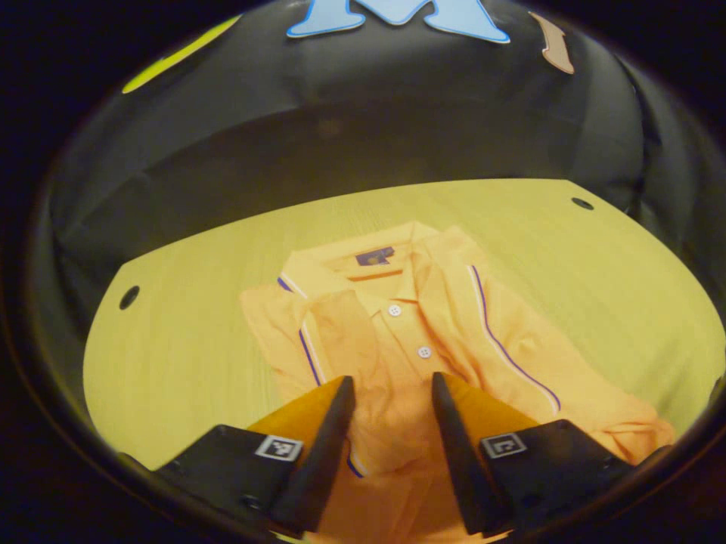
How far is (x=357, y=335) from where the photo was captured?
0.183 meters

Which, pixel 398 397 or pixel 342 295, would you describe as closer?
pixel 398 397

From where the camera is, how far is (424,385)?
14.3cm

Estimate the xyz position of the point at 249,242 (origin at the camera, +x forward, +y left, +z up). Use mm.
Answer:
(333, 170, 49)

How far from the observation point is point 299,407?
101 millimetres

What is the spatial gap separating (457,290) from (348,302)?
91 millimetres

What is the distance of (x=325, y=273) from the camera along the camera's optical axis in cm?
24.4

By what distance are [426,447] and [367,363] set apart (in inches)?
3.24

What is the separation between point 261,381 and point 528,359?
201mm

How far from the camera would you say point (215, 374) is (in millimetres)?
167

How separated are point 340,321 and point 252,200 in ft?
1.068

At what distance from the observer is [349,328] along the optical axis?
18.7 centimetres

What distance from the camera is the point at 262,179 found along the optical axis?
36.2cm

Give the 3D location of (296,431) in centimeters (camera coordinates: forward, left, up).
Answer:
(7.7, 3.0, -7.4)

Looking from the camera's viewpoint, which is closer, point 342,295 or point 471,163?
point 342,295

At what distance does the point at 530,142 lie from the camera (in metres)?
0.370

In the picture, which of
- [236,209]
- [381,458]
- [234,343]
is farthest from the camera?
[236,209]

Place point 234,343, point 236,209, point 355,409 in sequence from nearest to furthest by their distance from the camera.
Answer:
point 355,409
point 234,343
point 236,209

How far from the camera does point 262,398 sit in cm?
14.9

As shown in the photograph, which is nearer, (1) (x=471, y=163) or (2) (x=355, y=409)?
(2) (x=355, y=409)

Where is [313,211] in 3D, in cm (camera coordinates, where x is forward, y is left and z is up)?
(38.2, 8.3, 11.3)

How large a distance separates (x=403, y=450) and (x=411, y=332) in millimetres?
100

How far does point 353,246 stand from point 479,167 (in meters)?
0.355
